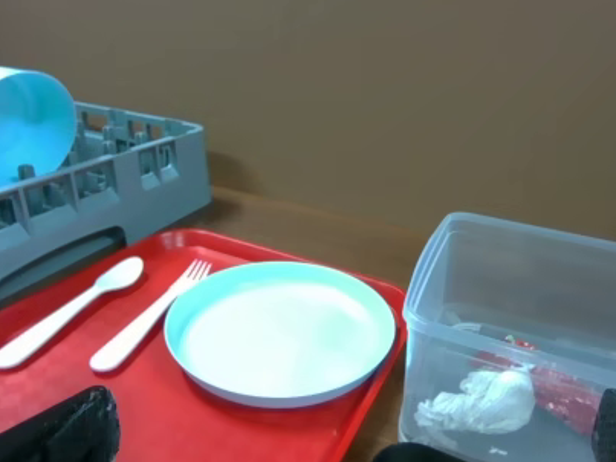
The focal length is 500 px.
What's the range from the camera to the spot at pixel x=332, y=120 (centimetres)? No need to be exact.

62 cm

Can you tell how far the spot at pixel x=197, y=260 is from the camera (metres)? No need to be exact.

0.53 m

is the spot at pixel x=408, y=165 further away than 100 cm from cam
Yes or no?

no

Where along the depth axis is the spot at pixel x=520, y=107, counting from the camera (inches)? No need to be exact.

20 in

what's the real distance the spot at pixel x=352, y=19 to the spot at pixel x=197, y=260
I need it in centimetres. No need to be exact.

32 cm

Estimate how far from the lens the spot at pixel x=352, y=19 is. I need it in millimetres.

558 mm

